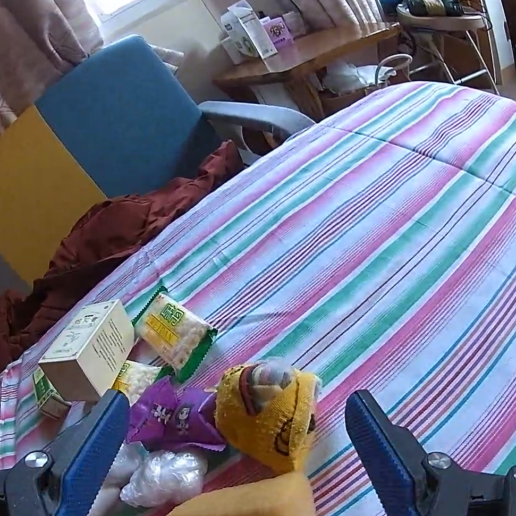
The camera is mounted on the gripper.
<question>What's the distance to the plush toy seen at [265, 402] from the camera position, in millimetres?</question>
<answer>182 mm.</answer>
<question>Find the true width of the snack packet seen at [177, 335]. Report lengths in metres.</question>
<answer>About 0.050 m across.</answer>
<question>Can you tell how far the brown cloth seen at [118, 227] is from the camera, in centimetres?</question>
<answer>54.6 cm.</answer>
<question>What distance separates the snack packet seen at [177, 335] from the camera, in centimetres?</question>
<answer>Close to 29.2 cm.</answer>
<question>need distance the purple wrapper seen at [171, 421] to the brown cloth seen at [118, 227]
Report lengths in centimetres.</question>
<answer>Best guess: 42.5 cm.</answer>
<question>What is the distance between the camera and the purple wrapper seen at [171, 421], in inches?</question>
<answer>Looks like 8.7 in.</answer>
